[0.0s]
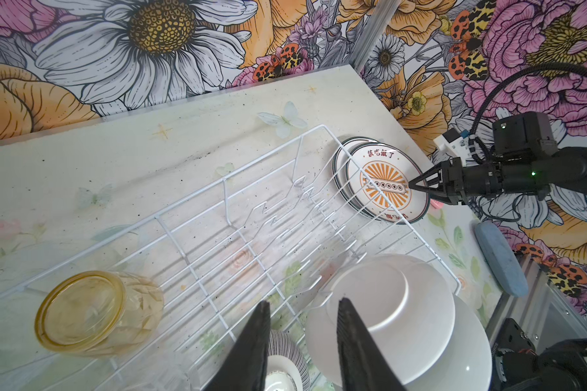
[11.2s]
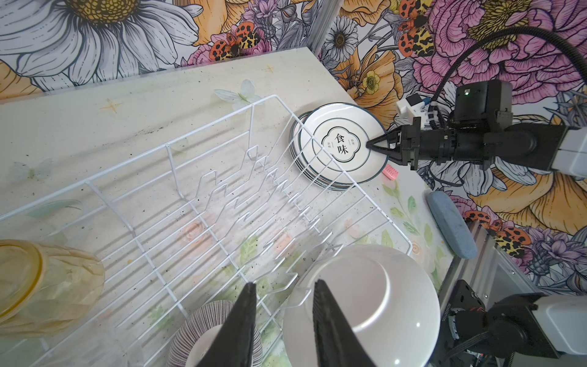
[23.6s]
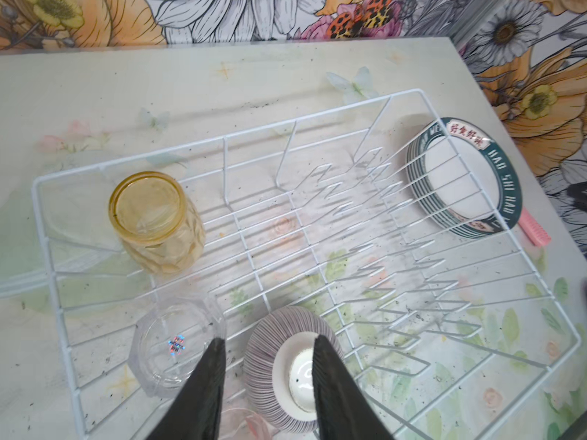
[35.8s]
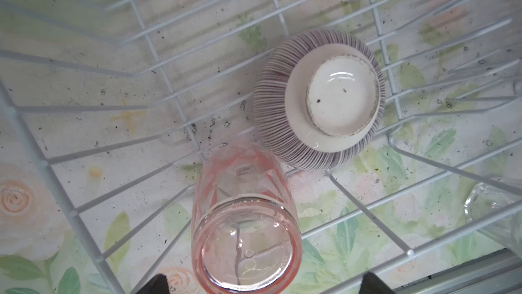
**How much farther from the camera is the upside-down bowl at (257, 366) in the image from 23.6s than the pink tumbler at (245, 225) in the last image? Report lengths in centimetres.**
13.2

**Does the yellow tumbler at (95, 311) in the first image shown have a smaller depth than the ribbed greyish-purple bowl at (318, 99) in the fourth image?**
No

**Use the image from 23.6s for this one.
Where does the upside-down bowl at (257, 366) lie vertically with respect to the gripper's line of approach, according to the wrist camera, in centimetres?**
14.9 down

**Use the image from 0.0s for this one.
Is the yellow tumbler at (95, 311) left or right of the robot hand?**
left

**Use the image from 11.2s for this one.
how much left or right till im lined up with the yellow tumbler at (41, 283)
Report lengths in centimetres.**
20.5 to the left

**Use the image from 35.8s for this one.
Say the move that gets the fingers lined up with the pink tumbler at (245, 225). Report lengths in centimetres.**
0.9 to the left, then 1.1 up

